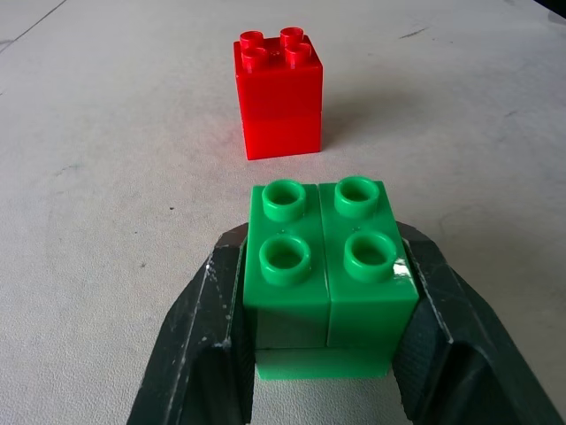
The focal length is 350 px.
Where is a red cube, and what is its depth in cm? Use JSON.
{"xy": [280, 91], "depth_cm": 14.7}
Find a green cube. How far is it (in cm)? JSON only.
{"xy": [329, 270], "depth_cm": 6.9}
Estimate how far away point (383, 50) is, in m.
0.237
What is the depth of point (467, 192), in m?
0.145
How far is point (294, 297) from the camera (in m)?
0.065
